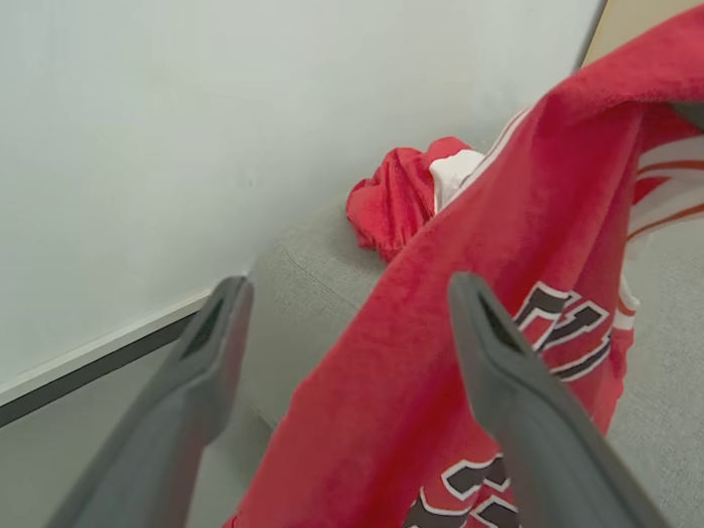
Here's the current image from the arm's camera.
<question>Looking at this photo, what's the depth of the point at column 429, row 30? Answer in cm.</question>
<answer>Approximately 92.8 cm.</answer>
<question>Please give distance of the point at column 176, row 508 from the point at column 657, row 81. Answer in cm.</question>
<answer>roughly 15.9 cm</answer>
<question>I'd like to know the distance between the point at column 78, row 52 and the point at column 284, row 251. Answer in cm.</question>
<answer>About 30.4 cm, straight-line.</answer>
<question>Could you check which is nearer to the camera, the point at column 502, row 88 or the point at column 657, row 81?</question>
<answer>Looks like the point at column 657, row 81.</answer>
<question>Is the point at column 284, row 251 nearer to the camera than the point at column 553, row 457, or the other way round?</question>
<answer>The nearer one is the point at column 553, row 457.</answer>
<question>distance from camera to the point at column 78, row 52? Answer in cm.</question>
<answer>Looks like 50.3 cm.</answer>
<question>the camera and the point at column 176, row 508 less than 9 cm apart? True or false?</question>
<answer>True</answer>
